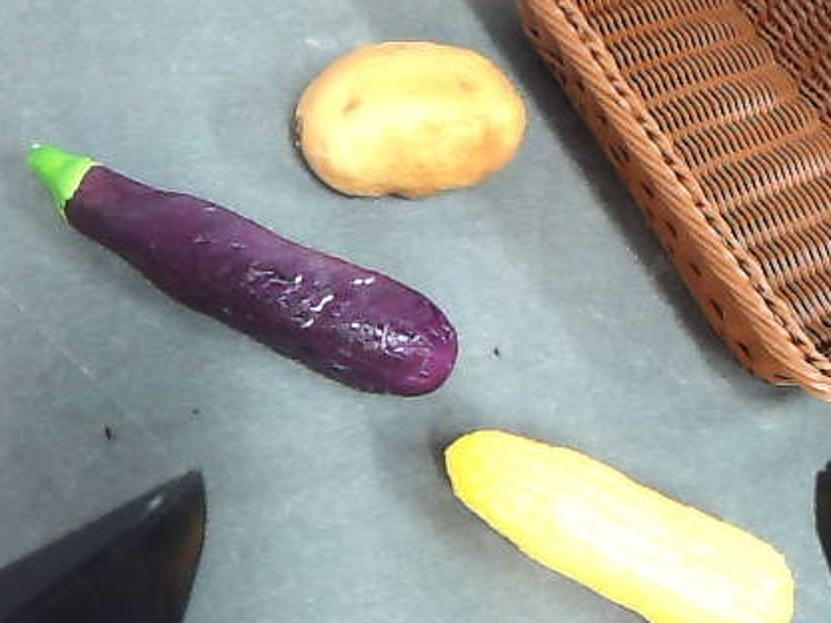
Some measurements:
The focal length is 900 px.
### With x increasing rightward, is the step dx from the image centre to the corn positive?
yes

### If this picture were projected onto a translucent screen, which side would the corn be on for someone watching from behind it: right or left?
left

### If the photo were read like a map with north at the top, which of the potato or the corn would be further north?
the potato

